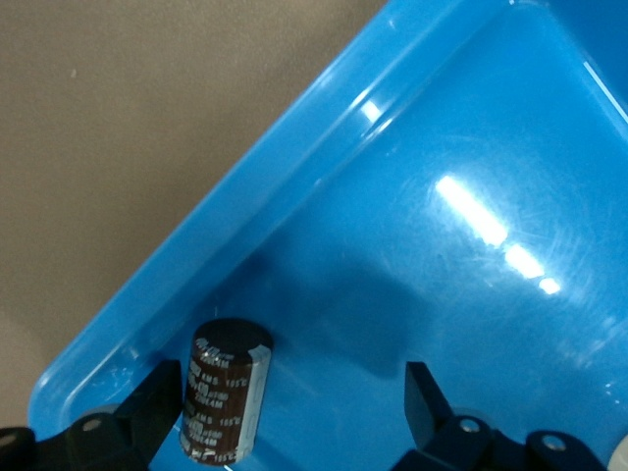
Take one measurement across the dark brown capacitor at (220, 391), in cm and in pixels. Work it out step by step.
Physical size ≈ 2.8 cm
Edge pixels: (186, 387), (262, 397)
Apparent size = √((262 − 186)² + (397 − 387)²) = 77 px
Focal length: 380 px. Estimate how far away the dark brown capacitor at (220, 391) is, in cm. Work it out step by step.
Distance = focal length × physical size / apparent size = 380 × 2.8 / 77 = 13.8 cm
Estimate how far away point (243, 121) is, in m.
0.135
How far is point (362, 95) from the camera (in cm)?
10.2
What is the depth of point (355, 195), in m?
0.138
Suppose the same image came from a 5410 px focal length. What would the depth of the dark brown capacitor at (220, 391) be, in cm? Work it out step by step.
Distance = focal length × physical size / apparent size = 5410 × 2.8 / 77 = 196.7 cm
